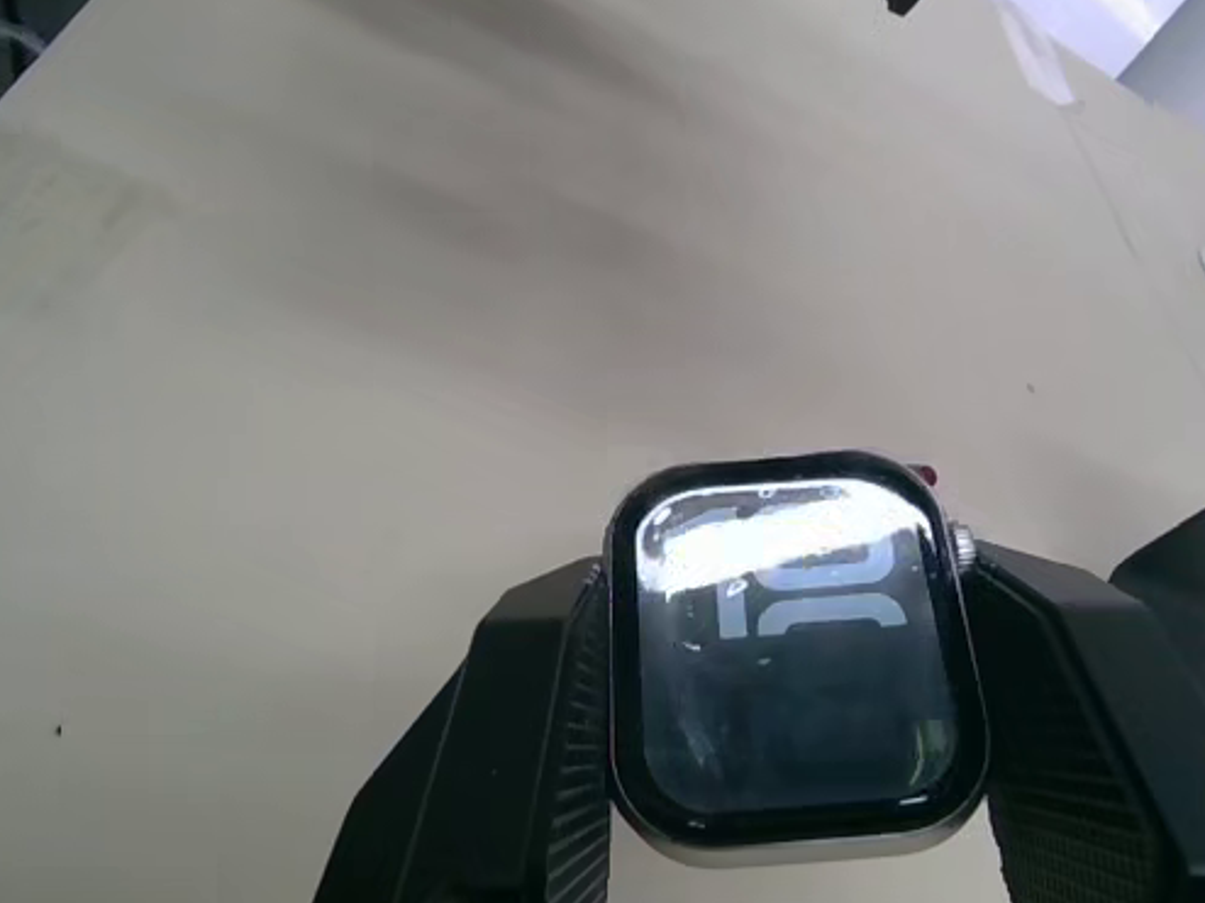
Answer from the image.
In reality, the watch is 3 cm wide.
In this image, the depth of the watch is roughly 9 cm.
